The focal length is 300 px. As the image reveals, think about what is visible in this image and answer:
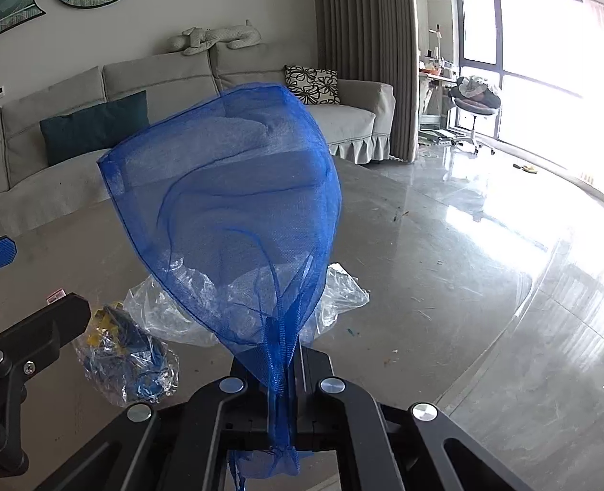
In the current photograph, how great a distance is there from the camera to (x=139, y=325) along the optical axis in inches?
9.24

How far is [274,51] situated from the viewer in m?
1.86

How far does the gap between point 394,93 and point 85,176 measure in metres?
1.99

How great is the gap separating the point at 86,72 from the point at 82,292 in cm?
181.7

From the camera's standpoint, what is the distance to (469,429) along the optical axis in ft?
1.67

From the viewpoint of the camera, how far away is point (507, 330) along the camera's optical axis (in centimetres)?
26.3

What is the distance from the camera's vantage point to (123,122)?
4.284ft

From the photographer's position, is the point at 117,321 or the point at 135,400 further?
the point at 117,321

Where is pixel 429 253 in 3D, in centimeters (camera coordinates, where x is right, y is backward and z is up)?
(17.7, -38.1, -1.0)

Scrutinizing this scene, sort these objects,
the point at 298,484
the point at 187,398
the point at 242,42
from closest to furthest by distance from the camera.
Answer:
the point at 298,484, the point at 187,398, the point at 242,42

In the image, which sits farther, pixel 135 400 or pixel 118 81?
pixel 118 81

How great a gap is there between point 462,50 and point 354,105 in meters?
2.52

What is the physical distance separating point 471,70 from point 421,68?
1.12 meters

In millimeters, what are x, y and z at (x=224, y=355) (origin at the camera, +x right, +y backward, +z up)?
(-70, -249, -101)

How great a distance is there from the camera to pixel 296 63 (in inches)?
79.09

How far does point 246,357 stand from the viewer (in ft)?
0.27

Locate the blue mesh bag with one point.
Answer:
[231,210]

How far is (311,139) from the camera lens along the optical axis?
10.8cm
